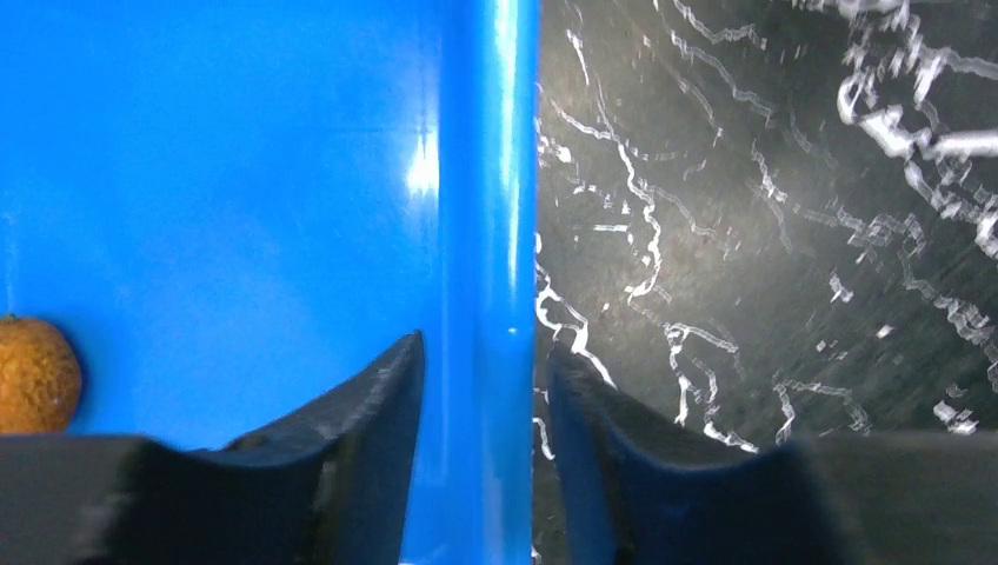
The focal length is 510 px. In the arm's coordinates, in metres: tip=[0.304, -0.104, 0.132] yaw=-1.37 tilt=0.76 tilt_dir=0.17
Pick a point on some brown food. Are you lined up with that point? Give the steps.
Brown food: pixel (39, 367)
Where the gripper would land, going straight down: (483, 351)
Offset right in the picture ≈ -0.206 m
Offset up in the picture ≈ -0.029 m
Picture right, in the arm's axes = (cos(yaw), sin(yaw)) = (cos(-1.37), sin(-1.37)) = (0.199, -0.980)
Picture up, in the arm's axes = (-sin(yaw), cos(yaw)) = (0.980, 0.199)
Move = offset right × picture right + offset up × picture up = -0.206 × (0.199, -0.980) + (-0.029) × (0.980, 0.199) = (-0.069, 0.196) m
Target = tip + move = (0.304, -0.104) + (-0.069, 0.196) = (0.235, 0.092) m
Distance to move = √((-0.069)² + 0.196²) = 0.208 m
Lined up (within 0.02 m)? 0.208 ≥ 0.02, so no
